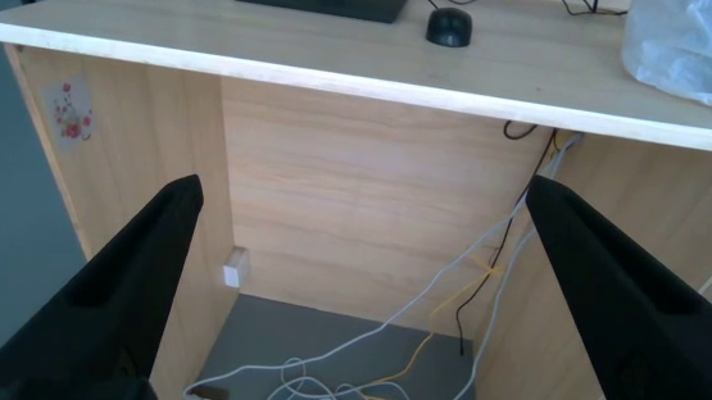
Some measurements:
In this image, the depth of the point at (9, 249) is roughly 51 inches.
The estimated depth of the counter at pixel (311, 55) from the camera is 16 inches.
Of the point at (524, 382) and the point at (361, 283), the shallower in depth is the point at (524, 382).
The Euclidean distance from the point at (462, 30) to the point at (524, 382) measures 28 inches.
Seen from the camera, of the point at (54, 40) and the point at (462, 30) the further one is the point at (462, 30).
